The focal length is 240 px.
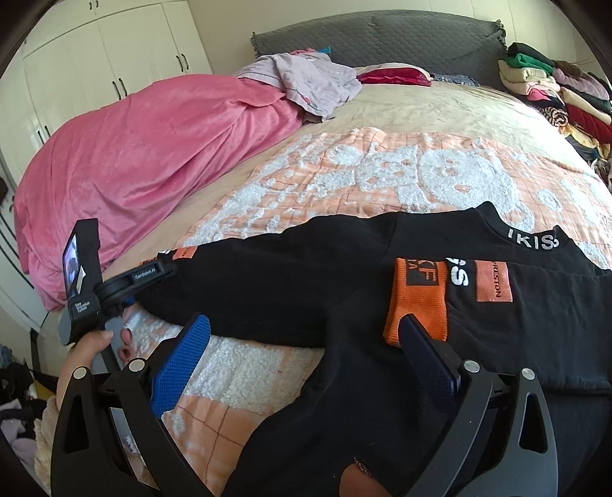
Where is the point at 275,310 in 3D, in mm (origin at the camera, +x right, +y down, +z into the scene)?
(-27, 56, 216)

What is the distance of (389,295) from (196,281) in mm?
225

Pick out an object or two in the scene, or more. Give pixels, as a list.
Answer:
- black sweater [516,317]

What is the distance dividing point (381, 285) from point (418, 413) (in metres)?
0.12

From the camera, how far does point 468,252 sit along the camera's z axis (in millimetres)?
205

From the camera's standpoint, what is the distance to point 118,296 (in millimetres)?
168

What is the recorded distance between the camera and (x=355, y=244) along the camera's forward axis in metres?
0.24

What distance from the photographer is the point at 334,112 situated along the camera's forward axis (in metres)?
0.73

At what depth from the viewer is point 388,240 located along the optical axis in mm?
240

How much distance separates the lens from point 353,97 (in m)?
0.86

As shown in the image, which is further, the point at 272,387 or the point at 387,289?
the point at 387,289

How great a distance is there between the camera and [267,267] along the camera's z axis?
0.840 ft

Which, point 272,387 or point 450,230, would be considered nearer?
point 272,387

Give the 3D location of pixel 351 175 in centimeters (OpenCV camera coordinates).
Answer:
(8.0, -12.8, 37.8)

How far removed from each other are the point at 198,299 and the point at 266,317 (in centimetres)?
9.6

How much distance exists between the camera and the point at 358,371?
6.23 inches

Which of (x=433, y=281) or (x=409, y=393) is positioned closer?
(x=409, y=393)

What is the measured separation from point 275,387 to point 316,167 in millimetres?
367
